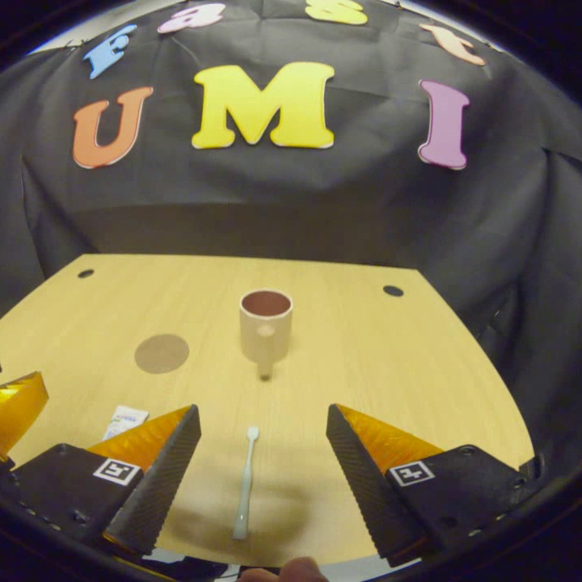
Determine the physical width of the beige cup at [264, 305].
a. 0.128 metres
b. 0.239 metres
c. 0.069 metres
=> c
